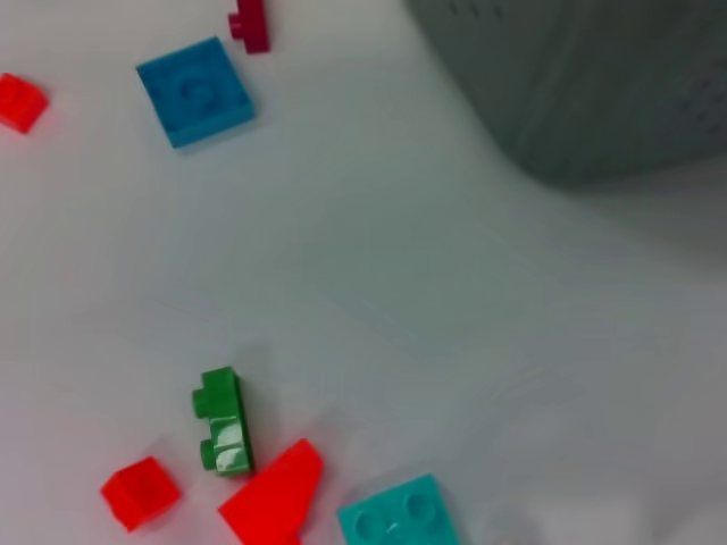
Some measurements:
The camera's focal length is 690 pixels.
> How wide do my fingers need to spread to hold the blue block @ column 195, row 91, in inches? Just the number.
1.3
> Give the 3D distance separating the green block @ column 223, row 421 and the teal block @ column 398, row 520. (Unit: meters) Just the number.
0.060
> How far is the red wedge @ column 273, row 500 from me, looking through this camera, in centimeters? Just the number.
20.2
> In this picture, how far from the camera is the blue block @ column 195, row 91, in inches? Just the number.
9.8
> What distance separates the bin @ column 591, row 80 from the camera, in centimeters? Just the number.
18.7
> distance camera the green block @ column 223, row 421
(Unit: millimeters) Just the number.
207
